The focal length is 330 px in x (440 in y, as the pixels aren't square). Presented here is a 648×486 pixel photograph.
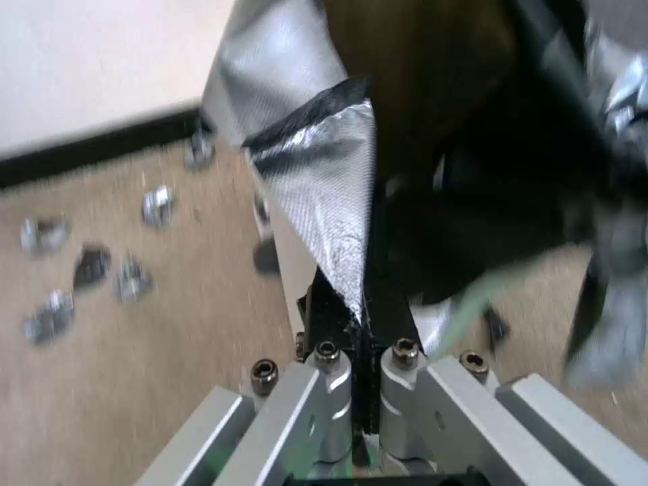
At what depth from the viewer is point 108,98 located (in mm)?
526

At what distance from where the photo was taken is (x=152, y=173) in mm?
577

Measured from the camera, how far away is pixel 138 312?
45.6cm

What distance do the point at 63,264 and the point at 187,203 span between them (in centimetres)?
18.9

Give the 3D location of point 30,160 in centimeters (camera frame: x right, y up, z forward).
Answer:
(-49.0, 10.9, 54.3)

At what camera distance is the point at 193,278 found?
48.4cm

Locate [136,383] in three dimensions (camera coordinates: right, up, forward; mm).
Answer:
(-237, -130, 413)

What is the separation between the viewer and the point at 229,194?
559 millimetres

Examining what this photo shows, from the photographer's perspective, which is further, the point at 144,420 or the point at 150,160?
the point at 150,160

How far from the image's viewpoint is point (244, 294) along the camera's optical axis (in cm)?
47.4

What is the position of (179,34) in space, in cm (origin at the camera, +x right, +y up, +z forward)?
(-22.3, 24.7, 50.5)

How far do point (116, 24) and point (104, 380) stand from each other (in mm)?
373

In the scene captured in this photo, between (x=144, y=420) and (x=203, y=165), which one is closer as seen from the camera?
(x=144, y=420)

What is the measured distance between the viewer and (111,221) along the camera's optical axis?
52.6 cm

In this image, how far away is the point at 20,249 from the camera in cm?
49.8

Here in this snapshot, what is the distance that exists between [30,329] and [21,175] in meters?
0.243

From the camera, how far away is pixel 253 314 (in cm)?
46.0

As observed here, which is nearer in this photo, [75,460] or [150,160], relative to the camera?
[75,460]

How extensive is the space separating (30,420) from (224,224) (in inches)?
11.83

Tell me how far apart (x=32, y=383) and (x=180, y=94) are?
379 millimetres

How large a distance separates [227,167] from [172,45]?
0.165m
